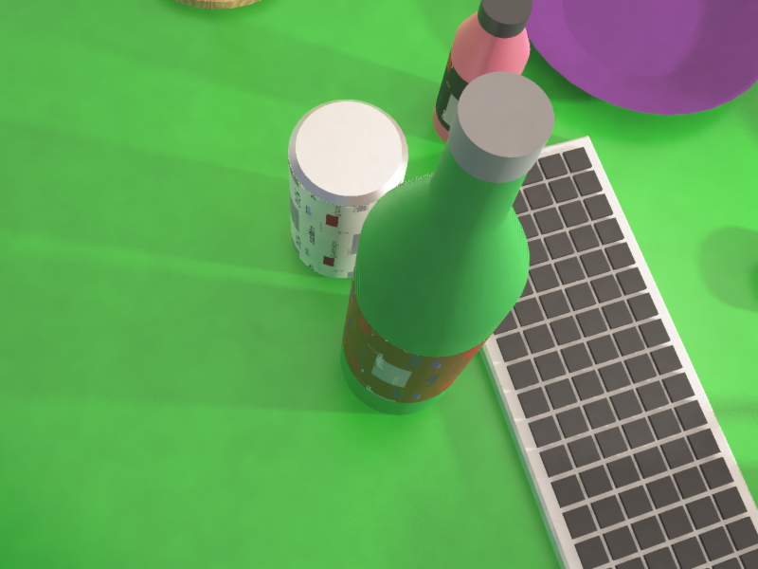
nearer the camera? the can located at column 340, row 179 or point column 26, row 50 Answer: The can located at column 340, row 179.
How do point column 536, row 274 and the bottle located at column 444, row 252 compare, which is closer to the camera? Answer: The bottle located at column 444, row 252.
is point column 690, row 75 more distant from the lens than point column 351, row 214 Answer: Yes.
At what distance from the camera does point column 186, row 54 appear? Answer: 59.2cm.
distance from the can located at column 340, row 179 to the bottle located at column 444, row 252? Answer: 14.1cm.
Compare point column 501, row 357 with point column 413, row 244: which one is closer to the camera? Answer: Point column 413, row 244.
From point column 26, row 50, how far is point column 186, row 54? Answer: 11.3cm.
